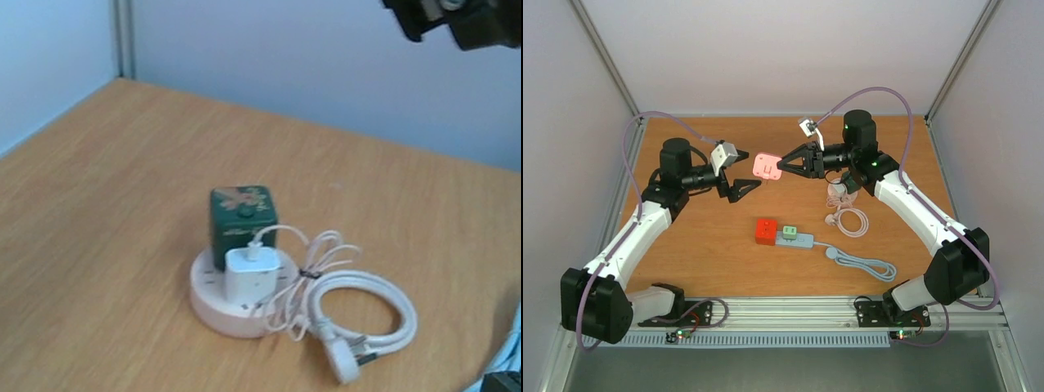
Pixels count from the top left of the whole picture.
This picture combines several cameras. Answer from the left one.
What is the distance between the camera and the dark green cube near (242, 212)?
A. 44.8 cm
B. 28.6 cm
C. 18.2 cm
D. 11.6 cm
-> A. 44.8 cm
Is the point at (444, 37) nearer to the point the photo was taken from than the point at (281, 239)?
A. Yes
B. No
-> B. No
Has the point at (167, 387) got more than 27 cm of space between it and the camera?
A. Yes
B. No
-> A. Yes
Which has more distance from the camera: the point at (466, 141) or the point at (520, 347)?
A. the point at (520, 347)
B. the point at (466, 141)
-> B. the point at (466, 141)
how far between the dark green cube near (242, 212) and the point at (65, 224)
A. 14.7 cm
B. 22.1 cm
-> B. 22.1 cm
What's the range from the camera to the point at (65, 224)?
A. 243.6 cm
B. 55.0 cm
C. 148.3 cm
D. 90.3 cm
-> B. 55.0 cm
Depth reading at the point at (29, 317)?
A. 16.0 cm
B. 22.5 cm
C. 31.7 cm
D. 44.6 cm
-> D. 44.6 cm
